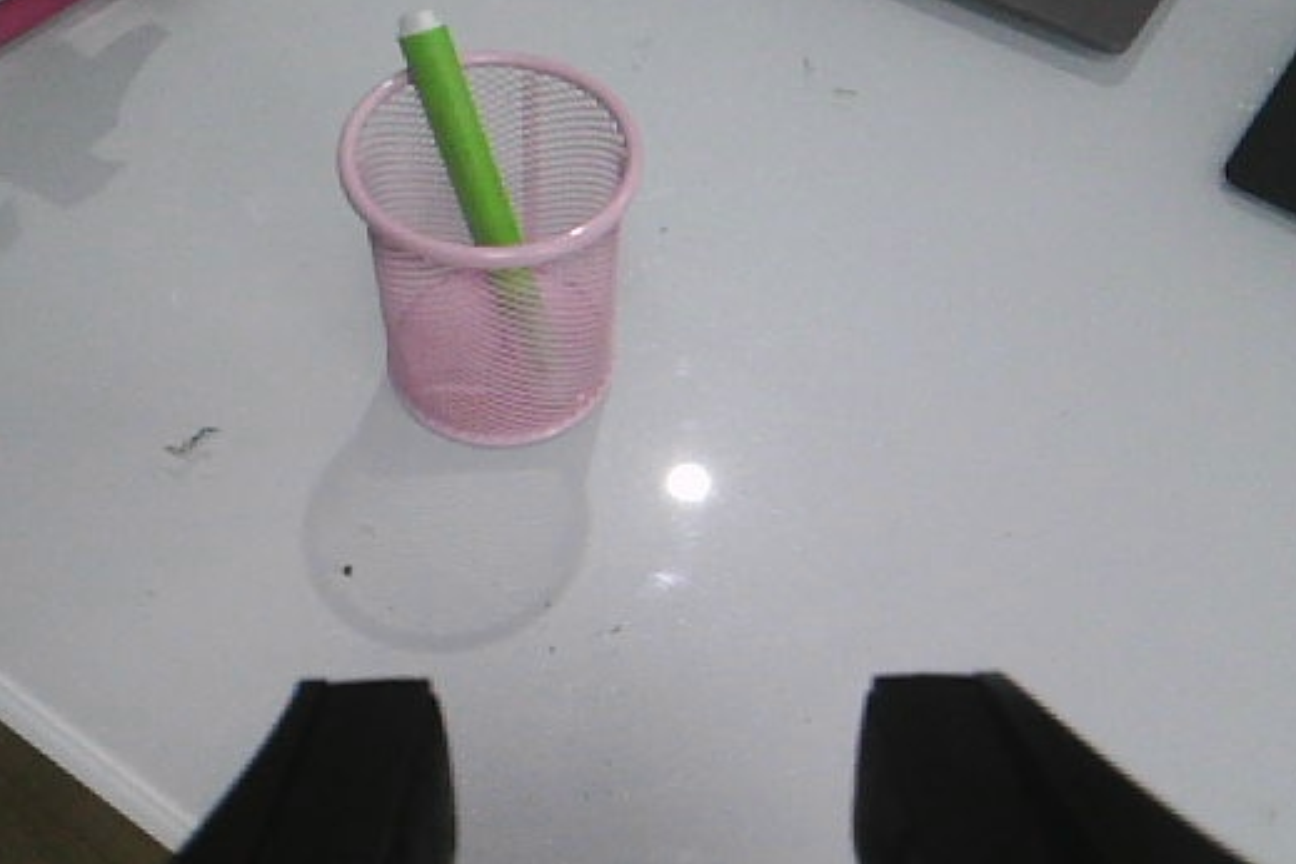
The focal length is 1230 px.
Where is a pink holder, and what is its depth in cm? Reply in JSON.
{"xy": [500, 330], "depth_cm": 37.1}
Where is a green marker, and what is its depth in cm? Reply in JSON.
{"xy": [423, 36], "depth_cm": 36.1}
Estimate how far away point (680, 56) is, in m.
0.544
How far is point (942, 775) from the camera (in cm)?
10.0
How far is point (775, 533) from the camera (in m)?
0.407
